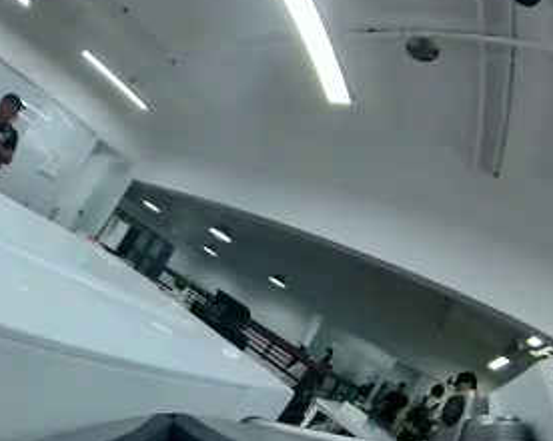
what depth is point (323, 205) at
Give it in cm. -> 348.5cm
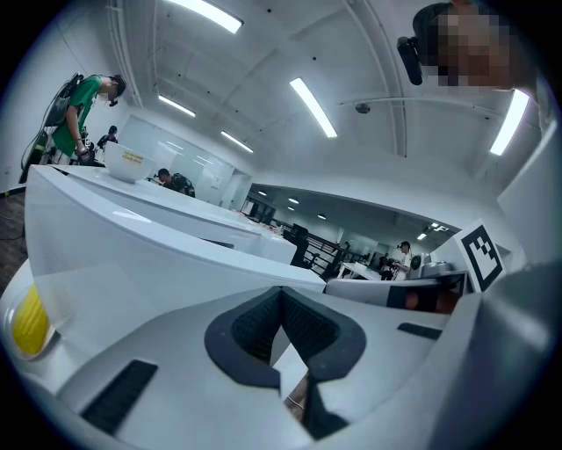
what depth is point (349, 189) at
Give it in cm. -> 285.4cm
